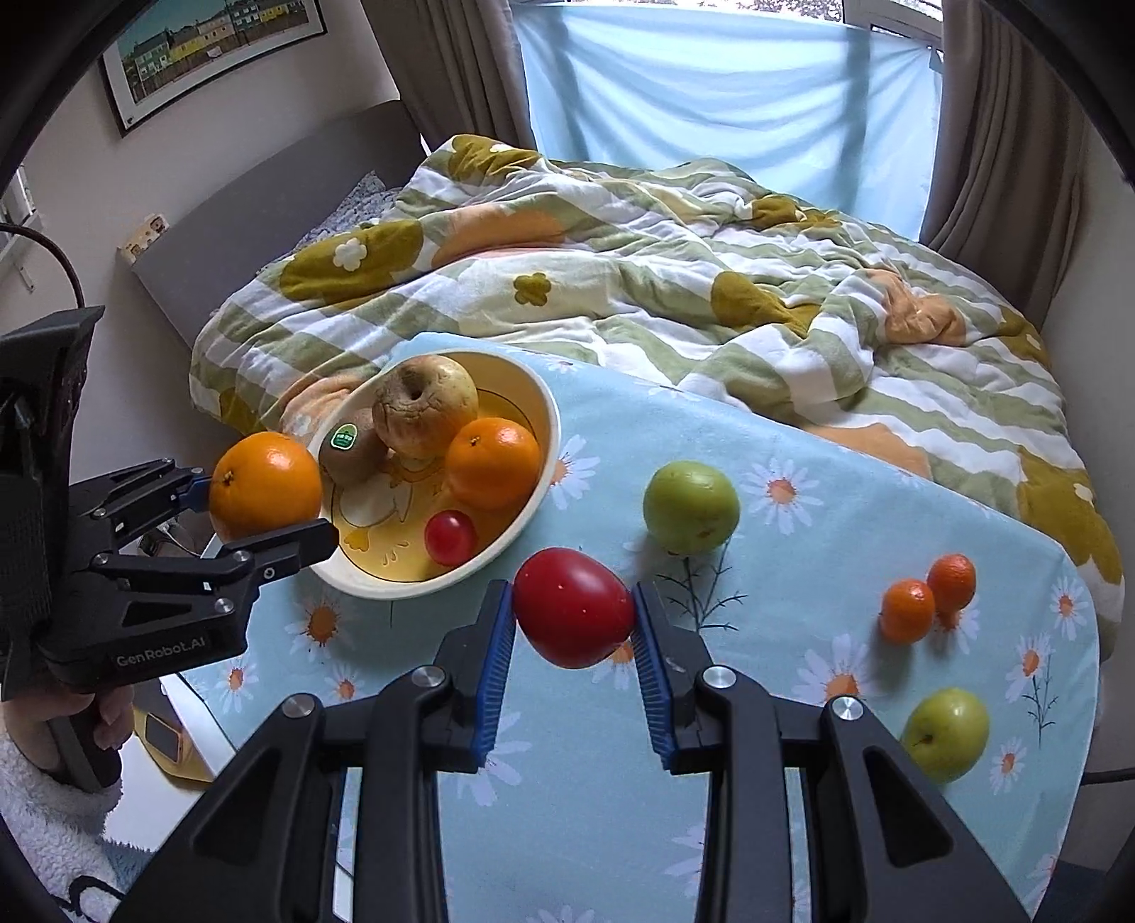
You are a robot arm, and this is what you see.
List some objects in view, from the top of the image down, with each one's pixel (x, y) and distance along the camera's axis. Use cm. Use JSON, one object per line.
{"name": "patterned duvet", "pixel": [699, 277], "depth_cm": 60.9}
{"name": "brown wrinkled apple", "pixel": [419, 407], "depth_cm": 25.6}
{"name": "brown kiwi", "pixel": [352, 451], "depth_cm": 28.0}
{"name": "green apple", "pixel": [690, 508], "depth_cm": 21.2}
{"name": "yellow bowl", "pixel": [380, 521], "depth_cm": 28.2}

